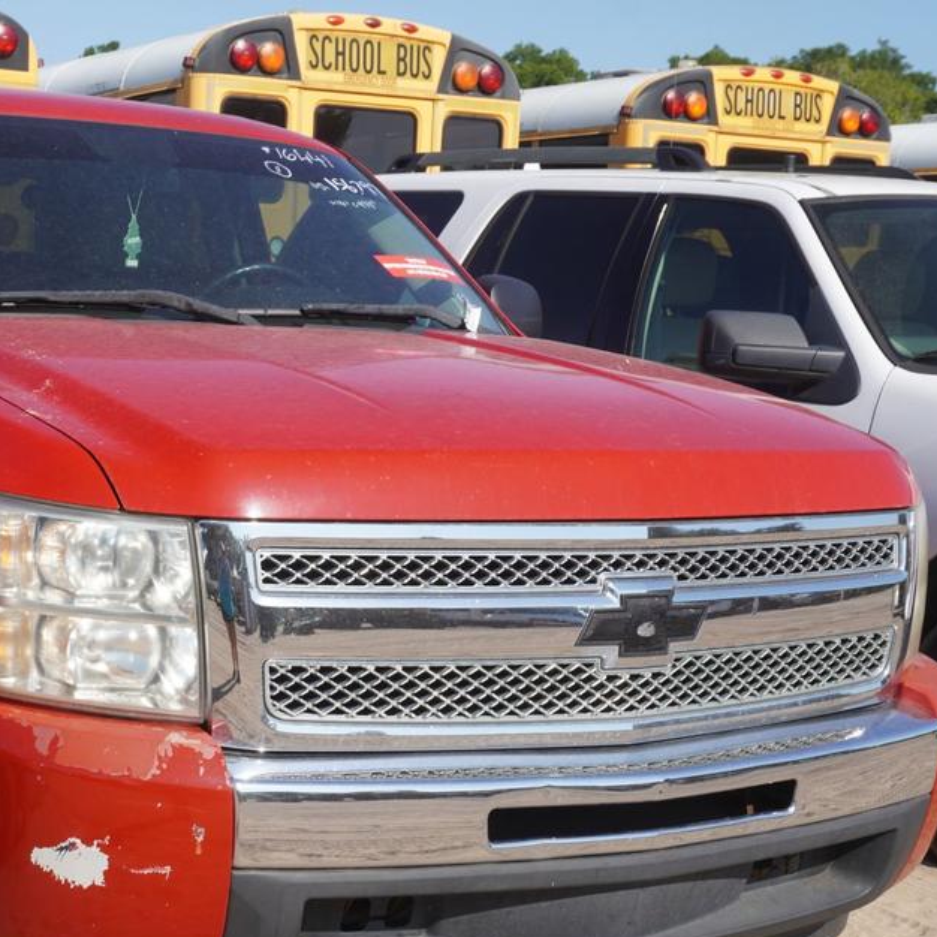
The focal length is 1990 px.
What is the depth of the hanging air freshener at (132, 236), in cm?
432.0
